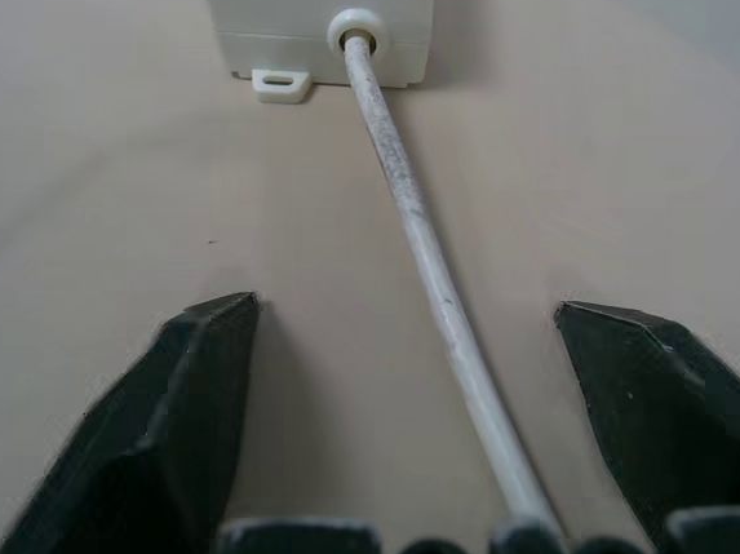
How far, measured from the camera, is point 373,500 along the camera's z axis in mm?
84

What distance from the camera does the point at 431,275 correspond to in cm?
9.7

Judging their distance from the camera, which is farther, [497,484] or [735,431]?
[497,484]

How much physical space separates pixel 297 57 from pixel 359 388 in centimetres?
7.7

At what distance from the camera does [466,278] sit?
0.344 feet

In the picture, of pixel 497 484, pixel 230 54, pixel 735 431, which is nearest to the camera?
pixel 735 431

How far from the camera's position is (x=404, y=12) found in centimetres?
10.7

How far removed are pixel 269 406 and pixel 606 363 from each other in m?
0.058

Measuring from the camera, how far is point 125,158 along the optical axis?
0.386ft

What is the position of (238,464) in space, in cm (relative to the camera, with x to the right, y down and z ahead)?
(-2.2, 3.2, 8.7)

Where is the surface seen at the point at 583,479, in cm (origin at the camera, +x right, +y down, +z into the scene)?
(3.5, 3.4, 8.4)

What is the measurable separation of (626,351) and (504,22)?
10.6 centimetres

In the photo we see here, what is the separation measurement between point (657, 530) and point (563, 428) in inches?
0.87

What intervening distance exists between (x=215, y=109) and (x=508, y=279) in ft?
0.265

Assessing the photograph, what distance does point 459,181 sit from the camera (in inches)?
4.58

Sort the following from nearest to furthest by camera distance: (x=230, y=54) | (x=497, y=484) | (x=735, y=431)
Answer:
1. (x=735, y=431)
2. (x=497, y=484)
3. (x=230, y=54)

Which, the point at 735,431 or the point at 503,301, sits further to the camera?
the point at 503,301

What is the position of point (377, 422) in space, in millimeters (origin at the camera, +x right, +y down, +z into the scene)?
(1, 26, 93)

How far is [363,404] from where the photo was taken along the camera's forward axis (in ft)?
0.310

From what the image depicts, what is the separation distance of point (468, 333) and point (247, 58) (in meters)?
0.082

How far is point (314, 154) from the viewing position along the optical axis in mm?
119

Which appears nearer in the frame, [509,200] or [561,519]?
[561,519]

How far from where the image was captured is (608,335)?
0.263 feet
